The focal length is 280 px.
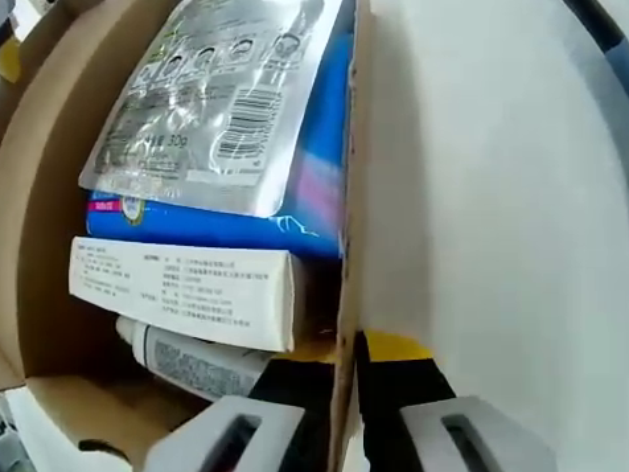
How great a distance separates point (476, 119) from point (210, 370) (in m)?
0.19

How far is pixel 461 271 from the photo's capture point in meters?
0.13

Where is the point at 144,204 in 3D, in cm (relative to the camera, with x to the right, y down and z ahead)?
(-6.6, -1.0, 9.3)

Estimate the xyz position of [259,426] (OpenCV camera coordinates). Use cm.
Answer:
(-1.4, 4.5, 5.4)

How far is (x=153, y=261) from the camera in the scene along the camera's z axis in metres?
0.08

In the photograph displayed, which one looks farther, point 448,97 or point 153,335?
point 448,97

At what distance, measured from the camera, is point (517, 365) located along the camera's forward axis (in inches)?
4.26

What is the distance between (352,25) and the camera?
0.10 m

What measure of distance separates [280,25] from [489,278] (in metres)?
0.16

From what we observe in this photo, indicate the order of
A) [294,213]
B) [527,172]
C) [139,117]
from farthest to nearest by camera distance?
[527,172] > [139,117] > [294,213]

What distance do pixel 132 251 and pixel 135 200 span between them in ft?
0.08

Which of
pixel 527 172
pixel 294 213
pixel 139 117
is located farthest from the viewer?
pixel 527 172

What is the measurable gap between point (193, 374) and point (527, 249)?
17.6 centimetres

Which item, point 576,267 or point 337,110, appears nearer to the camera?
point 337,110

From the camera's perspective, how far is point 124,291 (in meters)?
0.08

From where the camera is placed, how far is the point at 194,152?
8.8cm

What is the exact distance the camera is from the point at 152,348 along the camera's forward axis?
0.356 ft

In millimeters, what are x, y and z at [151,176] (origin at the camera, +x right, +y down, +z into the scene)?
(-64, -21, 93)

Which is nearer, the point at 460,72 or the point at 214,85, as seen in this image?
the point at 214,85

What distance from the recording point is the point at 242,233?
84mm

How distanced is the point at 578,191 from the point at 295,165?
17.4 centimetres

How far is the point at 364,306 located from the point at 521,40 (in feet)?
0.80

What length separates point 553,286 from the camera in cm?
11.1
